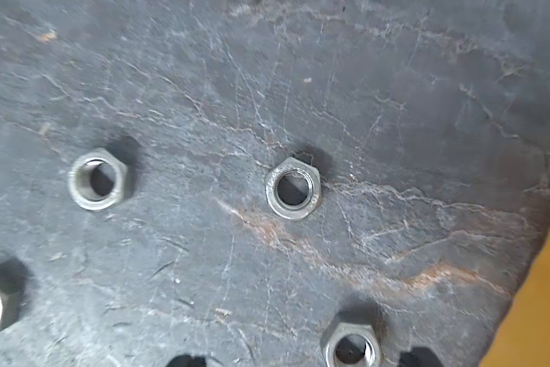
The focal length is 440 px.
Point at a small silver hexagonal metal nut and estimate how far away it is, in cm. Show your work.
Location: (100, 178)
Opposite edges: (70, 192), (127, 167)
Size in the image = sqrt((127 - 70)^2 + (192 - 167)^2) = 62 px
Actual size ≈ 2.6 cm
Depth = focal length * actual size / size in the image = 440 * 2.6 / 62 = 18.5 cm
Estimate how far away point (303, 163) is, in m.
0.190
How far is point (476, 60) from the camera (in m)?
0.205
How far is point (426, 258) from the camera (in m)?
0.199
